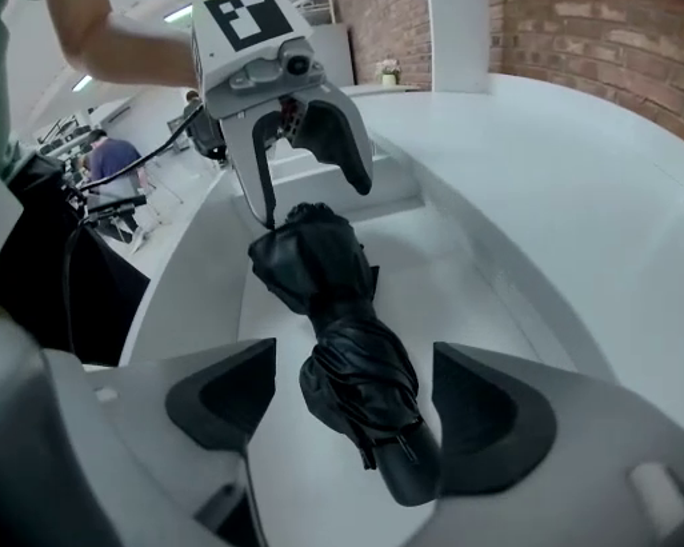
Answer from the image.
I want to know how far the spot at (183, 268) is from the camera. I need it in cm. Approx. 16.2 centimetres.
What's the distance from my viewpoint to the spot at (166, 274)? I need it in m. Approx. 0.141 metres.
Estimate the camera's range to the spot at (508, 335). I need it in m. Approx. 0.150 metres.
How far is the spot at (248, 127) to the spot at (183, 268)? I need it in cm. Approx. 13.5 centimetres.
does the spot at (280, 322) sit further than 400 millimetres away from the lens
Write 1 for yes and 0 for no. 0
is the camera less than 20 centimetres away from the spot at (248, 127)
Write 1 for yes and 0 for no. 1
